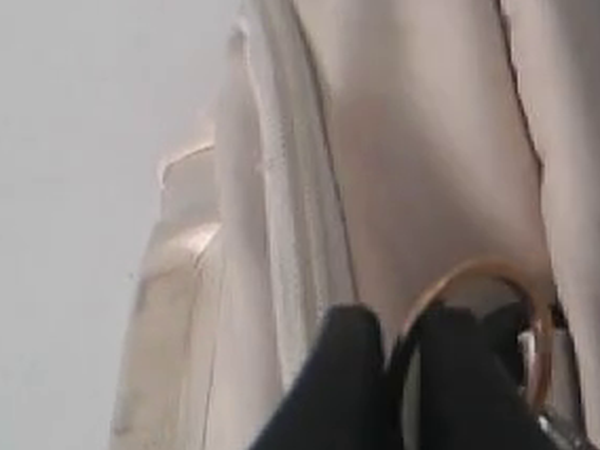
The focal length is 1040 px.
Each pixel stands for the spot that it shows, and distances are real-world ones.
Going straight from pixel (51, 45) to pixel (108, 98) covers 34 mm.
From pixel (455, 408) to pixel (77, 24) it is 342 mm.
Going straight from pixel (115, 343) to pixel (457, 400) covers 283 mm.
As for pixel (77, 24) and pixel (455, 408), the farther away is pixel (77, 24).
The camera depth at pixel (457, 400) is 94 mm.
The camera depth at pixel (108, 98) is 394 mm.
The range from the camera to pixel (85, 197) is 383 mm.
Pixel (115, 343) has a depth from the camera of 365 mm.
